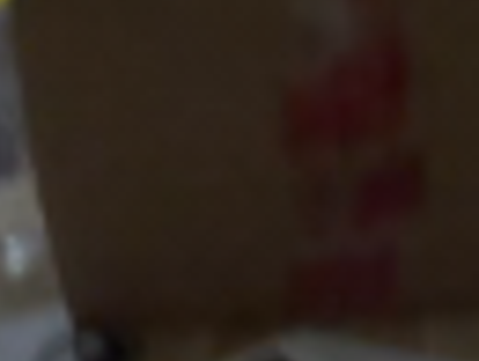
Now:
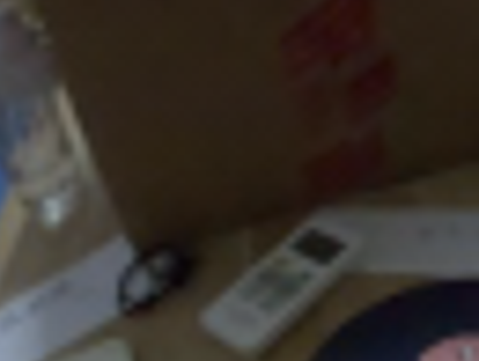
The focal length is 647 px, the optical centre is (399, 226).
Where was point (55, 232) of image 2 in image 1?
[14, 282]
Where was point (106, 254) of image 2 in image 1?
[45, 319]
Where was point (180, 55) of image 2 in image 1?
[156, 94]
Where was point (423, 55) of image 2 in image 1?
[464, 160]
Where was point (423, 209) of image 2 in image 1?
[429, 358]
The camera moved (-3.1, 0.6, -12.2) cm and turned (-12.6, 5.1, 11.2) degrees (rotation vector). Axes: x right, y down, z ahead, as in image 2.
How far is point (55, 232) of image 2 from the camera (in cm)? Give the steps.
Match in image 1: (14, 282)
Lens distortion: too large to triangulate
Estimated depth ≈ 57.1 cm
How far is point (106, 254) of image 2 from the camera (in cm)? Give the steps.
Match in image 1: (45, 319)
Lens distortion: too large to triangulate
Estimated depth ≈ 53.6 cm
